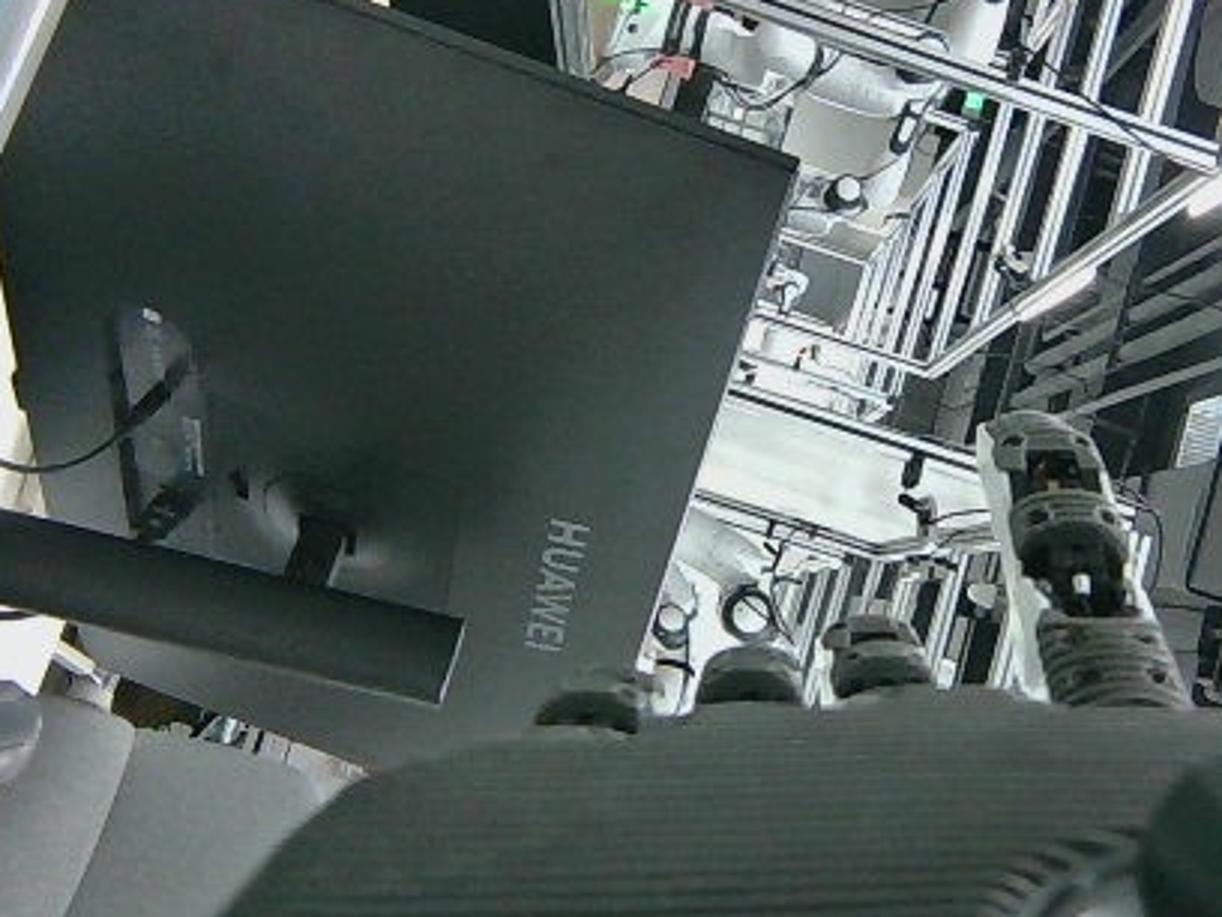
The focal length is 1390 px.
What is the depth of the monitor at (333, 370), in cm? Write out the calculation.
Real span ≈ 30.7 cm
Edge pixels: (0, 250), (687, 499)
Span in pixels = √((687 - 0)² + (499 - 250)²) = 731 px
Depth = focal length × real span / span in pixels = 1390 × 30.7 / 731 = 58.4 cm
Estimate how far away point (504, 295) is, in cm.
54.5
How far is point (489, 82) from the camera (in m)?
0.493
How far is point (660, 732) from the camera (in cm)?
10.2
